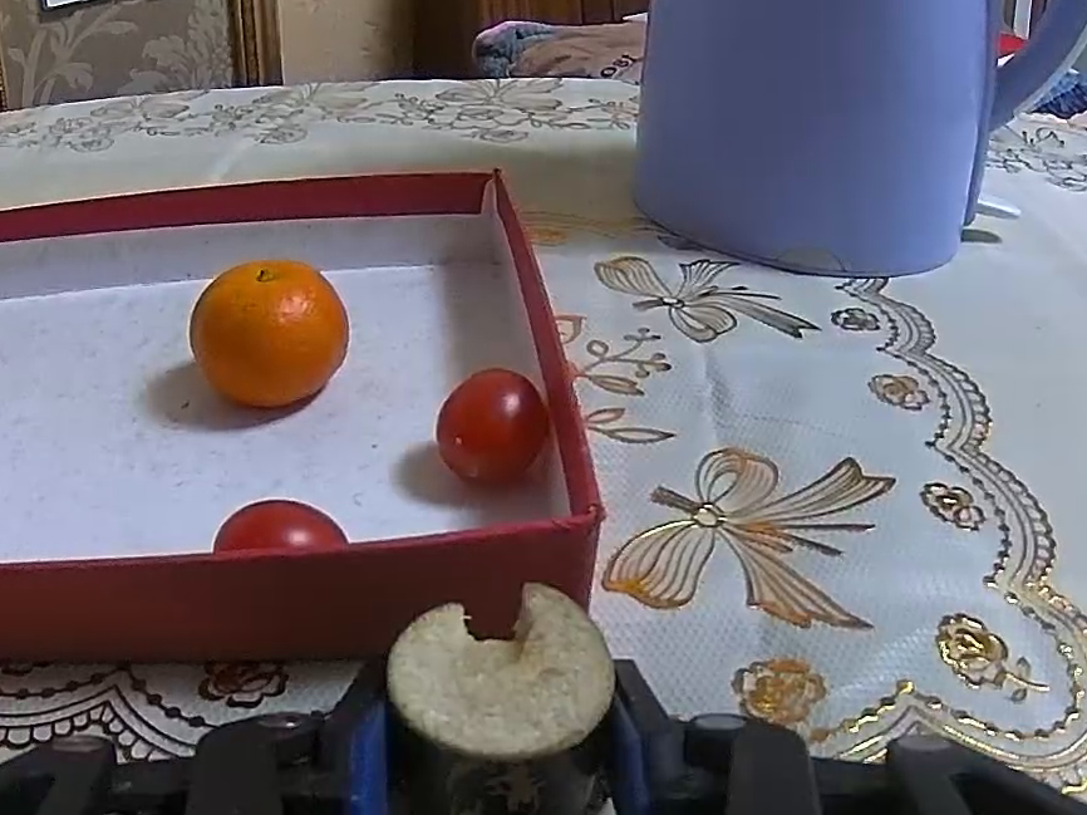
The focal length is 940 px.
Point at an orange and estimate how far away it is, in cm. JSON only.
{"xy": [270, 328], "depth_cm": 23.4}
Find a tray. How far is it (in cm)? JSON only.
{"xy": [47, 510], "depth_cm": 21.6}
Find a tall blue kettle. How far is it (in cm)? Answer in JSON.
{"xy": [829, 84], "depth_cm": 30.9}
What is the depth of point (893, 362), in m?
0.278
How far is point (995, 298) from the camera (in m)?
0.324
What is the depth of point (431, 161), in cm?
44.1
